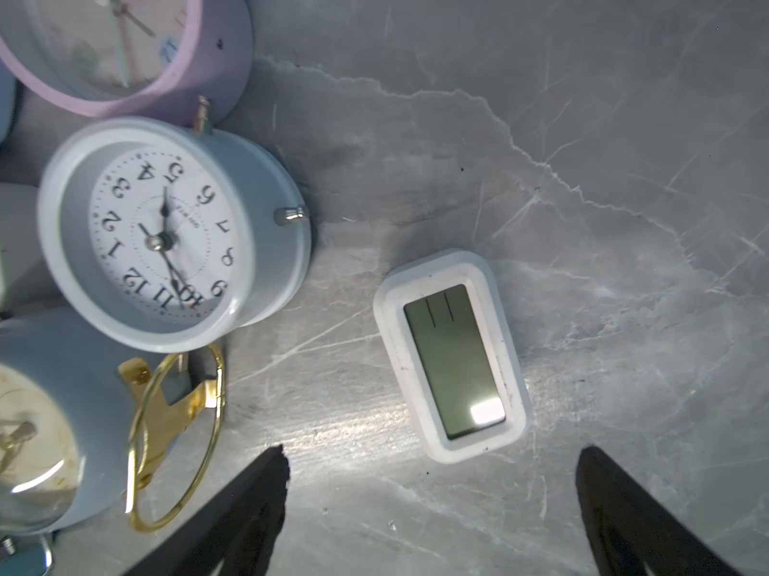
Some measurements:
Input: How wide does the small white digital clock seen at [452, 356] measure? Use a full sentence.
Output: To fit around the small white digital clock seen at [452, 356], the fingers should spread 53mm.
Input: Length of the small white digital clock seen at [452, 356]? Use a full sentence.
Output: Tip to tip, the small white digital clock seen at [452, 356] measures about 88mm.
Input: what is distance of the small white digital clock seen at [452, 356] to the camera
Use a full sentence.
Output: The small white digital clock seen at [452, 356] sits 145mm from the camera.
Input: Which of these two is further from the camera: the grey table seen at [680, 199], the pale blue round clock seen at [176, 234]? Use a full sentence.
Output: Of the grey table seen at [680, 199] and the pale blue round clock seen at [176, 234], the one farther from the camera is the grey table.
